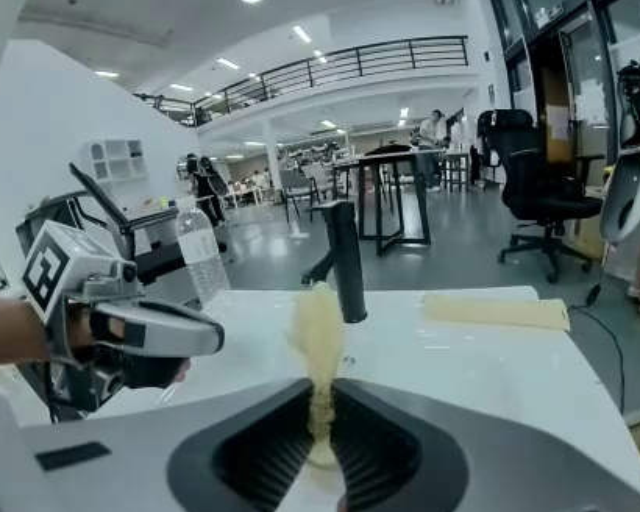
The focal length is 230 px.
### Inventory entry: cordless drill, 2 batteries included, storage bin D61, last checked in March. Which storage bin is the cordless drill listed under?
The cordless drill is listed under storage bin D61.

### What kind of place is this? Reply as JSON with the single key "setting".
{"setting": "large indoor workspace"}

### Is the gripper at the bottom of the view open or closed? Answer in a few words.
Closed on an object.

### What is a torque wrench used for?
A torque wrench is used to tighten a bolt or nut to a set amount of torque.

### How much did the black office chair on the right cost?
The photo can't tell us what the chair cost.

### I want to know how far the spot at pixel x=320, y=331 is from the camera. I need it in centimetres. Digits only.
12

